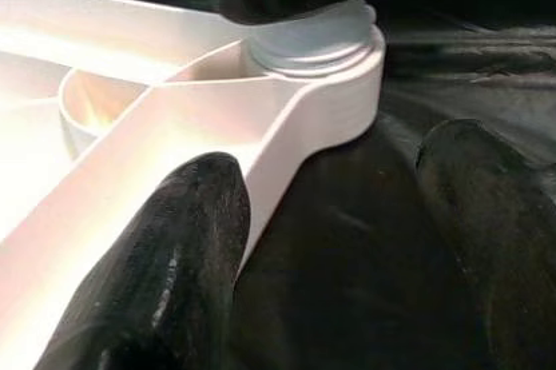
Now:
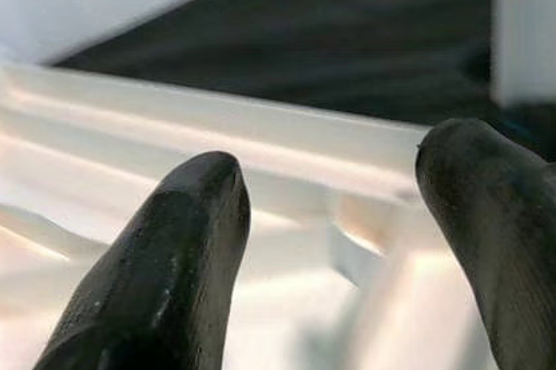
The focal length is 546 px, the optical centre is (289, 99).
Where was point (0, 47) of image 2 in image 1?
out of view
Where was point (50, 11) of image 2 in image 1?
out of view
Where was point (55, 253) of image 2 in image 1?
out of view
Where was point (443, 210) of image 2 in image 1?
on the gripper
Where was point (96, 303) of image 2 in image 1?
on the gripper
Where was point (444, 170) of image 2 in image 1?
on the gripper
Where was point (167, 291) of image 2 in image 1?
on the gripper
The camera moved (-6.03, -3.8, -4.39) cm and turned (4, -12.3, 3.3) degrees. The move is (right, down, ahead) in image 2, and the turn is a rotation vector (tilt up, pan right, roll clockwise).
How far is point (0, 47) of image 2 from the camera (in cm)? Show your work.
Match in image 1: out of view, so can't triangulate
Estimated depth ≈ 46.8 cm
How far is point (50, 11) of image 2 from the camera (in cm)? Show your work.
Match in image 1: out of view, so can't triangulate
Estimated depth ≈ 55.0 cm
